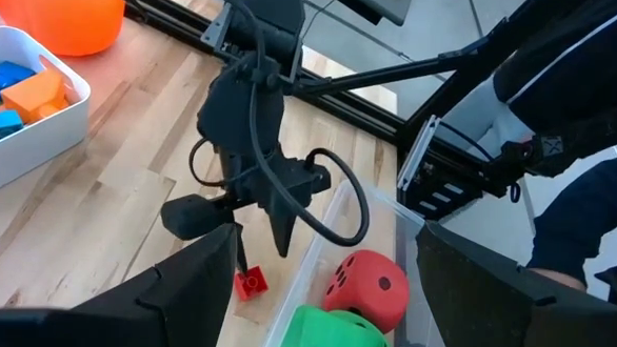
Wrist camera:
up or down in the picture so the gripper points at the green die at (x=325, y=340)
(A) up
(B) down

B

up or down in the picture so the gripper points at the red block at (x=367, y=290)
(A) down
(B) up

A

What's the lateral misalignment of the red block at (x=367, y=290) relative to the jaws?
(A) 7.6 centimetres to the right
(B) 7.6 centimetres to the left

A

gripper has to go right for the blue block at (x=2, y=122)?
(A) Yes
(B) No

B

Along the approach vector, what's the offset from the TCP to the green die at (x=325, y=340)?
(A) 12.8 centimetres
(B) 6.5 centimetres

A

How far is the red block at (x=367, y=290) beyond where the jaws currently end, along the gripper axis?
(A) 36.5 centimetres
(B) 15.5 centimetres
(C) 23.8 centimetres
(D) 56.0 centimetres

C

